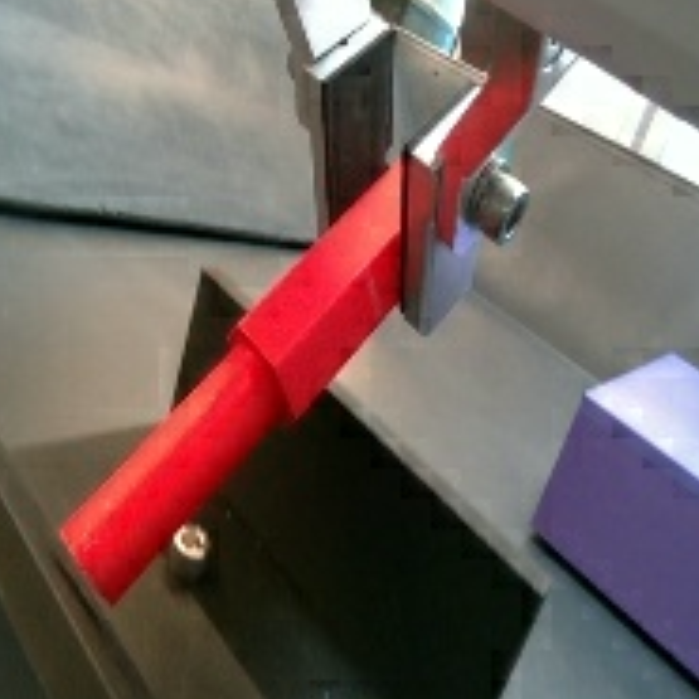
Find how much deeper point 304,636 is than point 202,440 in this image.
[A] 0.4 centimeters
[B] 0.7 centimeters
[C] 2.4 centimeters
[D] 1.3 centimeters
C
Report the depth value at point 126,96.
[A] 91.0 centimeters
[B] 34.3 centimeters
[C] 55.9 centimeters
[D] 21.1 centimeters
B
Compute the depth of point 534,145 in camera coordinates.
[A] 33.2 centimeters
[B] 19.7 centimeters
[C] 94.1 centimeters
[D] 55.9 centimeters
D
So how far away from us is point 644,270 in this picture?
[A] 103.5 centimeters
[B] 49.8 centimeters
B
